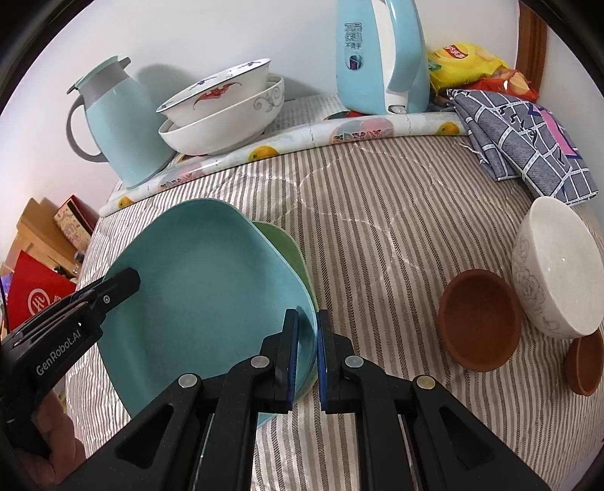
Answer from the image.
Next, the distance between point x=462, y=345 and point x=127, y=263. Measure in cm. Round it. Format: JSON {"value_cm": 24}
Pick the farther one: point x=462, y=345 or point x=357, y=153. Format: JSON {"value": "point x=357, y=153"}
10 cm — is point x=452, y=195 closer than that to the camera? Format: JSON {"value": false}
what is distance of point x=153, y=359 to the camera
Measure in cm. Round it. Format: JSON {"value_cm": 13}
Depth estimate for point x=127, y=263, please. Measure in cm. Round it. Format: JSON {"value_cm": 13}
From this vantage point, how far off is point x=502, y=294? Measure in cm. Round it. Format: JSON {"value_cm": 12}
Report the depth value at point x=239, y=326. Measure in cm. Round it. Format: JSON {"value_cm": 13}
